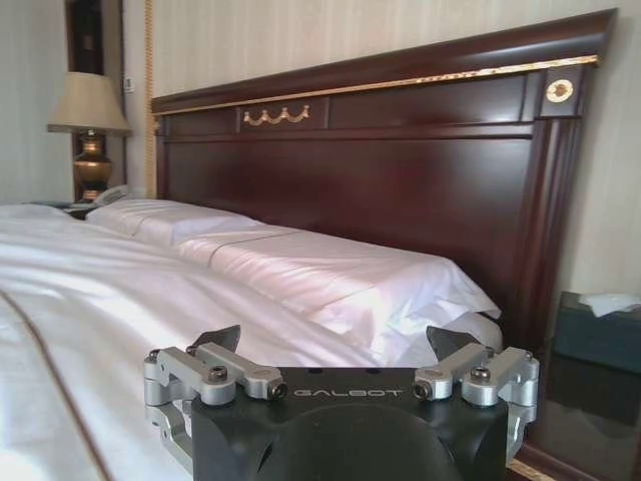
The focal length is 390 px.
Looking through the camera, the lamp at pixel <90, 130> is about 2.160 m away.
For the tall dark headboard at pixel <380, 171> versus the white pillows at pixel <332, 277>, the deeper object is the tall dark headboard.
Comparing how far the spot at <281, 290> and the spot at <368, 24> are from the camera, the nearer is the spot at <281, 290>.
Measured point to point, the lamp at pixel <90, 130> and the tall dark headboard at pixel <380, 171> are 1.832 m apart.
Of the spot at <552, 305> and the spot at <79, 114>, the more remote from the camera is the spot at <79, 114>.
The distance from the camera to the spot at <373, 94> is 1.089 m.
